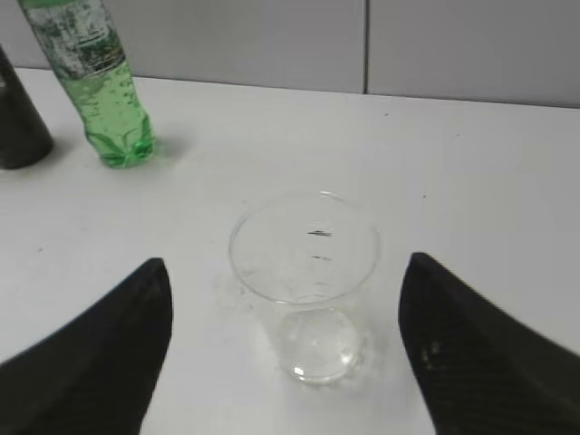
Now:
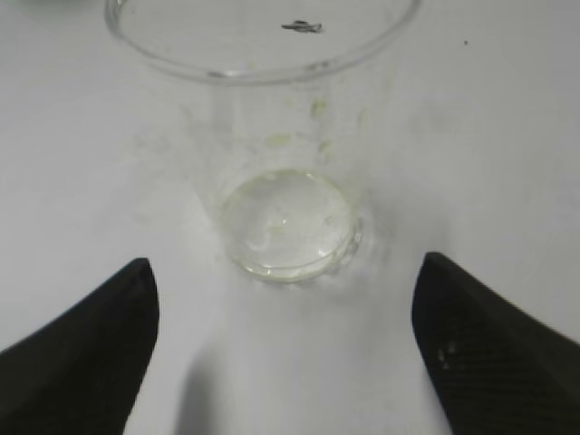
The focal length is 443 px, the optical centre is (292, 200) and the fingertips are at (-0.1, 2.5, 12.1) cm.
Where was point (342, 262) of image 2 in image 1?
[355, 369]
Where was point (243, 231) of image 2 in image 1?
[290, 350]
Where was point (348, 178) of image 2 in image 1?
[355, 310]
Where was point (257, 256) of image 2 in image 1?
[301, 367]
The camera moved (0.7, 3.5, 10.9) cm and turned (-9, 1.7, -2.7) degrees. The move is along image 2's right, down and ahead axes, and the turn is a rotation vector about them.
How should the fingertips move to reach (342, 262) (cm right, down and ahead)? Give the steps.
Same point in image 1: (355, 369)
Lens distortion: small, but the shift is too small to rely on once the turn is undone
Depth ≈ 16.1 cm
Right of the camera = (x − centre x) × depth / focal length = (342 − 292) × 16.1 / 443 = 1.8 cm
Down from the camera = (y − centre y) × depth / focal length = (262 − 200) × 16.1 / 443 = 2.3 cm
Offset = (right, down, depth) − fingertips = (1.8, 2.3, 16.1) − (-0.1, 2.5, 12.1) = (1.9, -0.2, 4.0) cm
Is that point where the fingertips would close? no
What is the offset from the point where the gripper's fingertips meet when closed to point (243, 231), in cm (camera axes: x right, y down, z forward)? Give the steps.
Same point in image 1: (290, 350)
Lens distortion: small
With the camera's turn undone = (290, 350) rotated by (9, -1.7, 2.7) degrees = (272, 275)
Disparity in y = 275 − 231 = 44 px
Pixels from centre = 275 − 200 = 75 px
Depth = (focal length × move down − pixels from centre × move ahead) / disparity = (443 × 3.5 − 75 × 10.9) / 44 = (1550.5 − 817.5) / 44 = 733 / 44 = 16.7 cm
Right of the camera = (x − centre x) × depth / focal length = (243 − 292) × 16.7 / 443 = -1.8 cm
Down from the camera = (y − centre y) × depth / focal length = (231 − 200) × 16.7 / 443 = 1.2 cm
Offset = (right, down, depth) − fingertips = (-1.8, 1.2, 16.7) − (-0.1, 2.5, 12.1) = (-1.7, -1.3, 4.6) cm
Is that point where the fingertips would close? no
